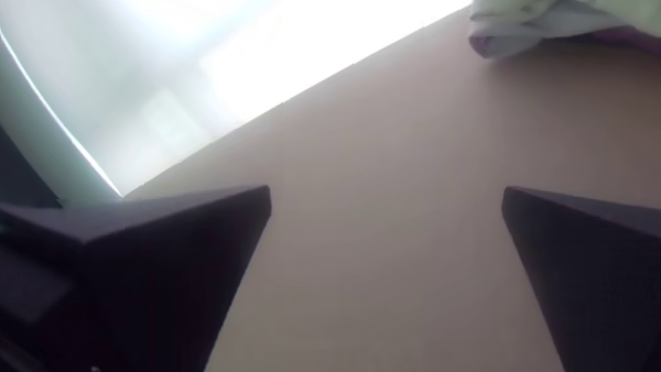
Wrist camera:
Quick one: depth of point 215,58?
86.4 centimetres
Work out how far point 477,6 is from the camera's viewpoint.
27.3 centimetres
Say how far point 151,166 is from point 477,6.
116.2 centimetres
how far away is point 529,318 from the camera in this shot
16.1 centimetres
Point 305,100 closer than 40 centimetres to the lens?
no
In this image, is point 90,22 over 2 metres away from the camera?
no
